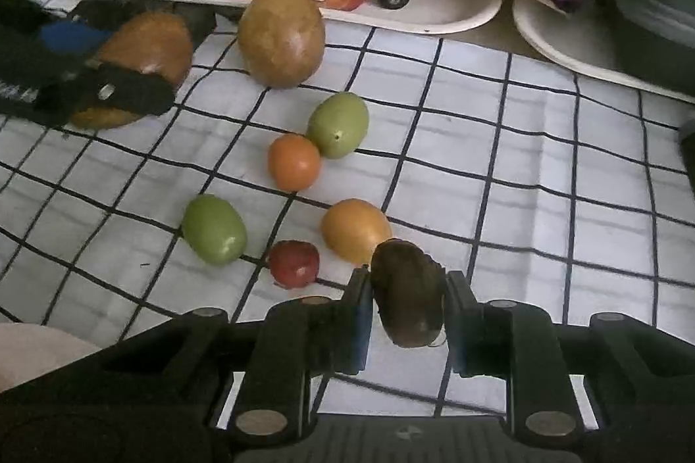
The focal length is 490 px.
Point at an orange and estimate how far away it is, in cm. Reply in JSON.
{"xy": [295, 160], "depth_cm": 23.3}
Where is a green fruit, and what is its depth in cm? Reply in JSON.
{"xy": [210, 229], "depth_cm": 20.4}
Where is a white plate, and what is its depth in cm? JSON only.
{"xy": [10, 354], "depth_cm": 14.0}
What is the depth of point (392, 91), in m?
0.294
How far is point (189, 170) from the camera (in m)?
0.248
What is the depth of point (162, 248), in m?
0.217
